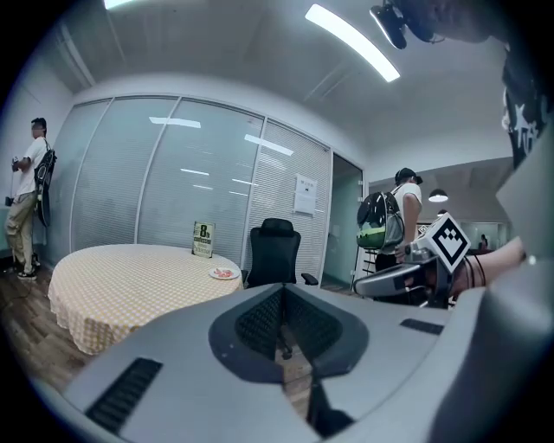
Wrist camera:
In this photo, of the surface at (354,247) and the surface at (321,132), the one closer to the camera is the surface at (321,132).
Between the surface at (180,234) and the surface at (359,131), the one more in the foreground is the surface at (180,234).
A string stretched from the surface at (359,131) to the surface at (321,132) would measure 1.31 m.
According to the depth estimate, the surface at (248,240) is 1.33 m from the camera.
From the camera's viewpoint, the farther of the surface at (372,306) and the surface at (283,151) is the surface at (283,151).
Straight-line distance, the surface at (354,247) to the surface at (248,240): 1.94 m.
